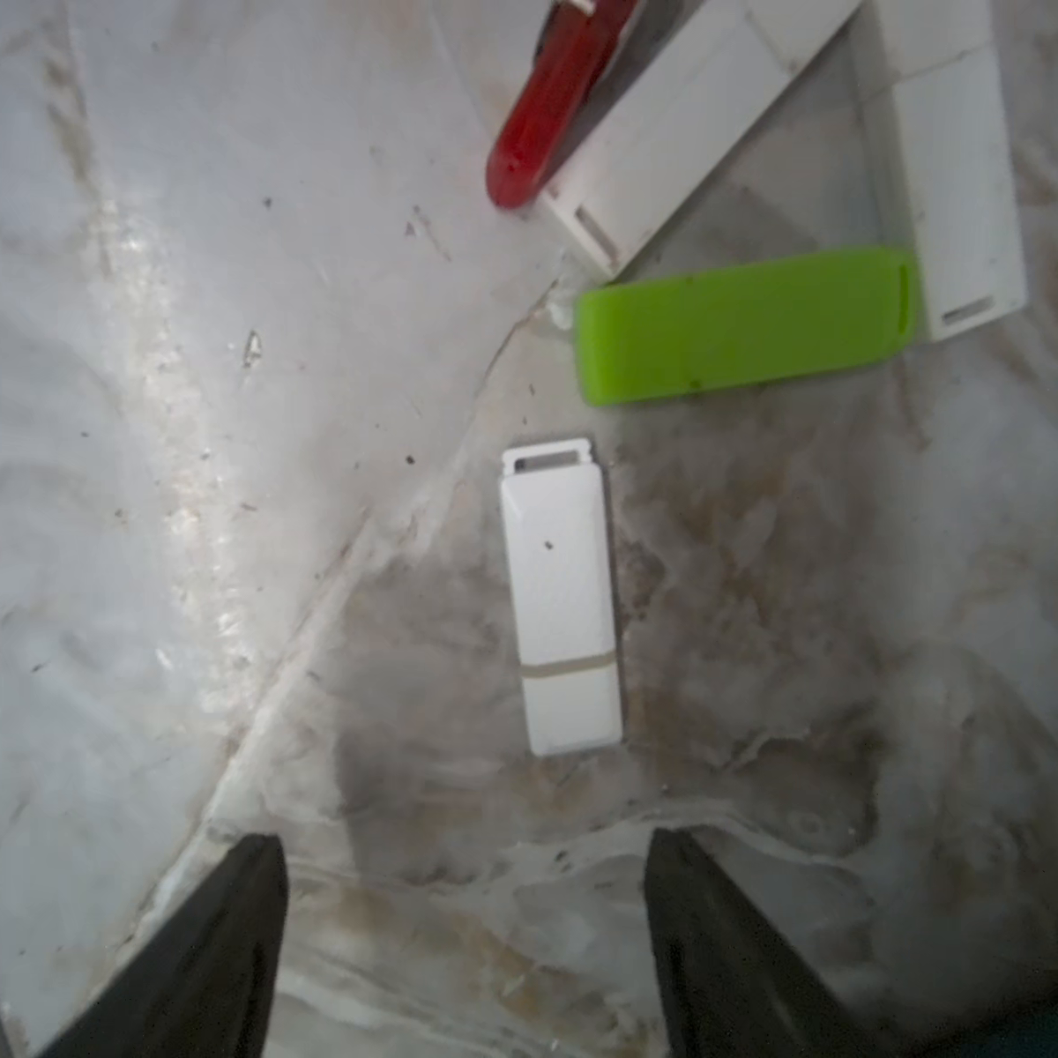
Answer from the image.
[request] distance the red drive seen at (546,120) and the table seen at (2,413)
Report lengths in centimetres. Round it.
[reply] 10 cm
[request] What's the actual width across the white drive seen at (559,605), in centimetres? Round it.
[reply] 2 cm
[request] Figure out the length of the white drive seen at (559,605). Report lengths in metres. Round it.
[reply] 0.06 m
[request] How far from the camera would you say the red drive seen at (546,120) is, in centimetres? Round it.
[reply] 8 cm
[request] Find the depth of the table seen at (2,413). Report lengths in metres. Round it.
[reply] 0.10 m
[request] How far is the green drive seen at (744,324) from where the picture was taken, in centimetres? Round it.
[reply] 10 cm
